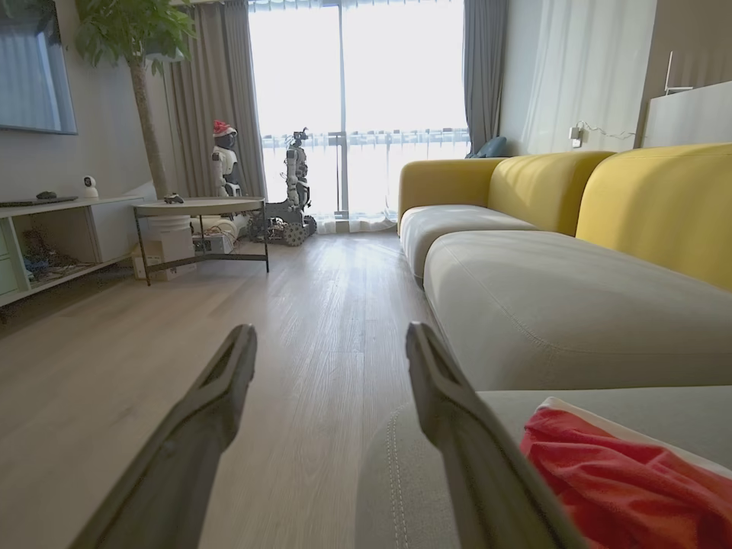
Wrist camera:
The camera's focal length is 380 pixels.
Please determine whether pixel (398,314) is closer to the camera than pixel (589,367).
no

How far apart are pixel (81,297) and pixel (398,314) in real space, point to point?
5.6ft

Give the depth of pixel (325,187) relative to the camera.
12.7ft

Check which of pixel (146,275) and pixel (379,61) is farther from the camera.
pixel (379,61)

